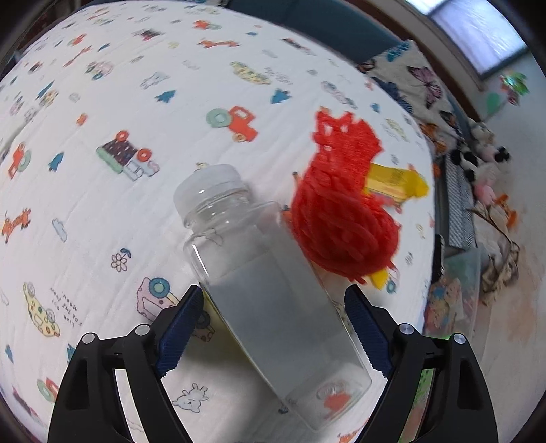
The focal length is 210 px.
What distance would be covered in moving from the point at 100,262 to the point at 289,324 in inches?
4.72

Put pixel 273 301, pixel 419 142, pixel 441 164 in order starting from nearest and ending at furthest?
pixel 273 301 < pixel 419 142 < pixel 441 164

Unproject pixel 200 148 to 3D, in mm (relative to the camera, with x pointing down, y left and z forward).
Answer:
(-61, 53, 138)

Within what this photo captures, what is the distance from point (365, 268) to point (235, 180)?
0.08 m

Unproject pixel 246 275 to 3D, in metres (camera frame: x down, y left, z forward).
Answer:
(0.019, 0.012, 0.091)

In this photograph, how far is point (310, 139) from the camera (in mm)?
175

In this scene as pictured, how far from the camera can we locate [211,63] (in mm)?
160

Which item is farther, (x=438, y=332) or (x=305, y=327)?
(x=438, y=332)

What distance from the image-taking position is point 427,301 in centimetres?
59.4

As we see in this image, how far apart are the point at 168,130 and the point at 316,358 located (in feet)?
0.59

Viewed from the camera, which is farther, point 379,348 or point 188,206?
point 188,206

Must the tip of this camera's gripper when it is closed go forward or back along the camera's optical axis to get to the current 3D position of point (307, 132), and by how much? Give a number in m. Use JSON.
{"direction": "forward", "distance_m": 0.047}

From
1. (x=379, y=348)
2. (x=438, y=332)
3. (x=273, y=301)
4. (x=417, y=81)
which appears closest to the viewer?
(x=379, y=348)

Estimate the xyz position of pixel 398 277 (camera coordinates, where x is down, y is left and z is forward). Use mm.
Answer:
(45, -126, 180)

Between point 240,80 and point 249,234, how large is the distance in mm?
167

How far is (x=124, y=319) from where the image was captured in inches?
3.84

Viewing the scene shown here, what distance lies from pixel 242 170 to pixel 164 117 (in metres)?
0.08

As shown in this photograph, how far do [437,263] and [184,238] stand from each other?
825mm

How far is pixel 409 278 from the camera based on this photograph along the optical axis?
18.6 cm

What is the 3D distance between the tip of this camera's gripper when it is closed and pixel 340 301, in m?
0.06

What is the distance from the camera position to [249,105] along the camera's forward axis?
6.36 inches

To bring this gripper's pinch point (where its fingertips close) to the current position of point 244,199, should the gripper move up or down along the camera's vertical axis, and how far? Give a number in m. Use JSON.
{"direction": "up", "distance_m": 0.052}

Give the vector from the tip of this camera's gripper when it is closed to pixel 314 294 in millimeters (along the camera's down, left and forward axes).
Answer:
(-3, -22, -28)

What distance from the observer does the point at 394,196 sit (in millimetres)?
145

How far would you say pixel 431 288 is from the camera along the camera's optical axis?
60.4cm

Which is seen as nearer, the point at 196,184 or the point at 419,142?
the point at 196,184

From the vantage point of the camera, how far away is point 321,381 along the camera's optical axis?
3.76 inches
